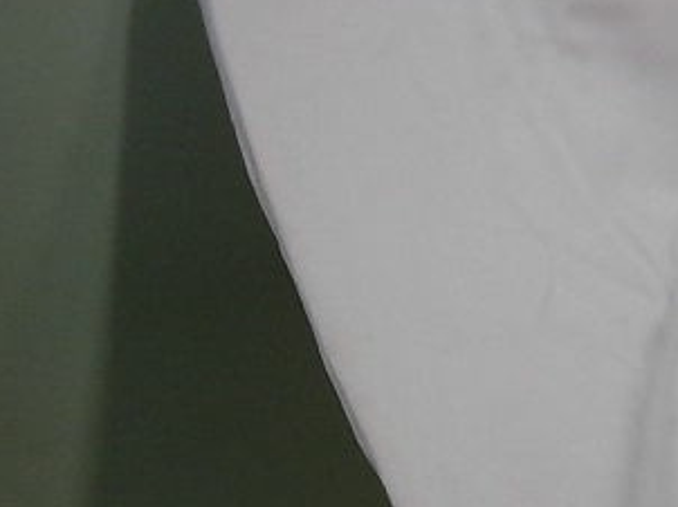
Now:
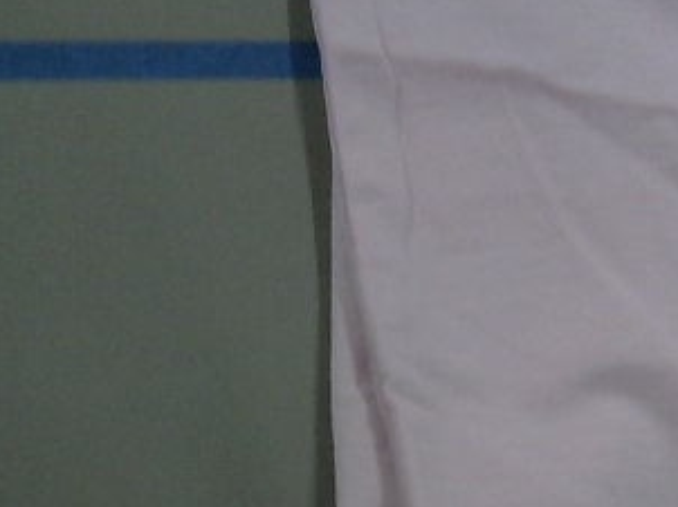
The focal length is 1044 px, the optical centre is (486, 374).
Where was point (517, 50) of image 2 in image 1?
out of view
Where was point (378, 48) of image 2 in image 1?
out of view
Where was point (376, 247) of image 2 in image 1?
out of view
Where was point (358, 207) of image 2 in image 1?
out of view
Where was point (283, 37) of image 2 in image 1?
out of view
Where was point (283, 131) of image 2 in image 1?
out of view
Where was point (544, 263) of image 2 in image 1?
out of view
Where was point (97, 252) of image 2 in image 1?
out of view
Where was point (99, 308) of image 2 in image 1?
out of view
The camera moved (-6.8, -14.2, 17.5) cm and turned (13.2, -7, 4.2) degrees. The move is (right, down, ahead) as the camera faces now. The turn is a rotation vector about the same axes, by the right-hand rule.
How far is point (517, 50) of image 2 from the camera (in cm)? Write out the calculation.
Same point in image 1: out of view, so can't triangulate
Estimated depth ≈ 24.6 cm
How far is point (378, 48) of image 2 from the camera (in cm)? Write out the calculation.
Same point in image 1: out of view, so can't triangulate
Estimated depth ≈ 24.1 cm
